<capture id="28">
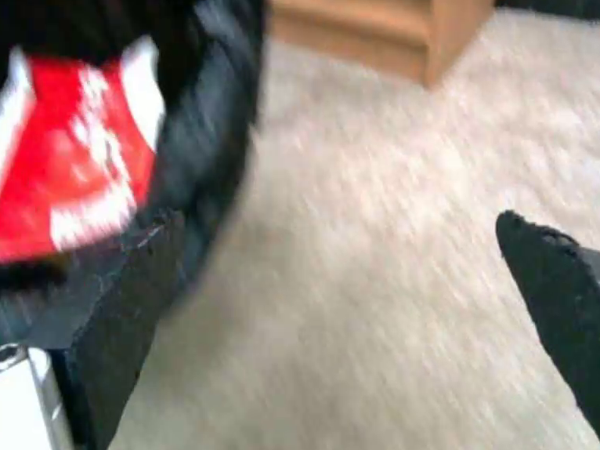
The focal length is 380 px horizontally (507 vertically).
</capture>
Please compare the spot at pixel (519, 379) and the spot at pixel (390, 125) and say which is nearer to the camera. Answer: The spot at pixel (519, 379) is the nearer one.
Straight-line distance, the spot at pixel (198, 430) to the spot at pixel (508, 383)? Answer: Approximately 26 centimetres.
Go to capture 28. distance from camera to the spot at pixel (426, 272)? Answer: Around 39 centimetres.
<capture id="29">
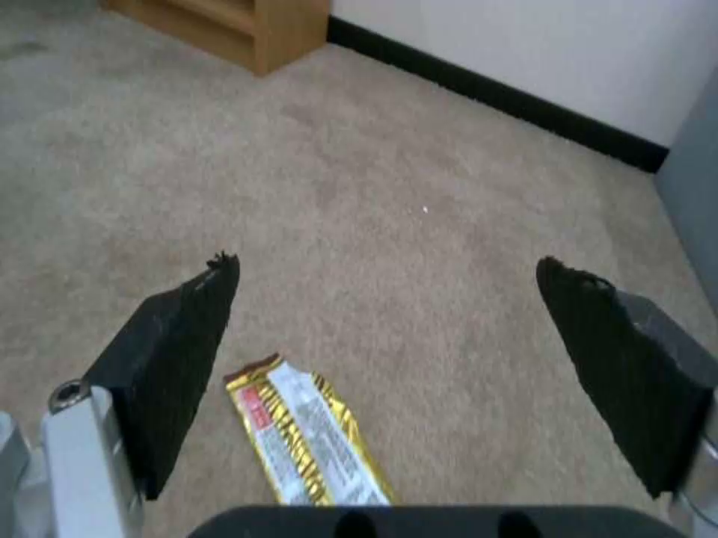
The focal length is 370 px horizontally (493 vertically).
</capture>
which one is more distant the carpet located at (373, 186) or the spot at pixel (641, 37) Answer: The spot at pixel (641, 37) is further away.
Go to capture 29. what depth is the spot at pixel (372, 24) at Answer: Roughly 91 centimetres.
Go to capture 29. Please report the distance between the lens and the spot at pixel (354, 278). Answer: Depth: 41 centimetres.
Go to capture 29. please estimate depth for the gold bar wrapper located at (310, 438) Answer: 28 centimetres.
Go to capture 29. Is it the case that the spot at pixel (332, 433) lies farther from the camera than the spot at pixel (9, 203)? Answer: no
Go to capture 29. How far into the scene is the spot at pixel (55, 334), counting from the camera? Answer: About 30 centimetres.
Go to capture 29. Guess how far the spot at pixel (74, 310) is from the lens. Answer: The spot at pixel (74, 310) sits about 32 centimetres away.
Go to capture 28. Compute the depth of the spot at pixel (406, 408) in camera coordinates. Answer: Roughly 31 centimetres from the viewpoint.
